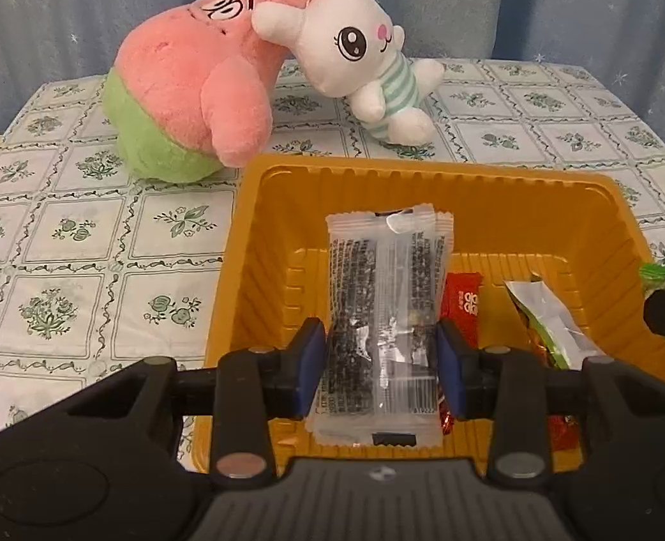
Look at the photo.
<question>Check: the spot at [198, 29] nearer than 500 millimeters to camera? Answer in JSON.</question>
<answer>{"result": true}</answer>
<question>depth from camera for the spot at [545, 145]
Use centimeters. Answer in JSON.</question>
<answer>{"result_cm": 44.9}</answer>
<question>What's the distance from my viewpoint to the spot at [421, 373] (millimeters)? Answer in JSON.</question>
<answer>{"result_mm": 141}</answer>
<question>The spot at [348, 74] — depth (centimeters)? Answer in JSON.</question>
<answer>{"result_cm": 36.4}</answer>
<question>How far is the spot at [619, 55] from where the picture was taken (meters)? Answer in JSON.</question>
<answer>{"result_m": 0.614}</answer>
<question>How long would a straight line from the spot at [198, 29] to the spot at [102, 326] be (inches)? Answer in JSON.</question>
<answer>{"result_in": 9.2}</answer>
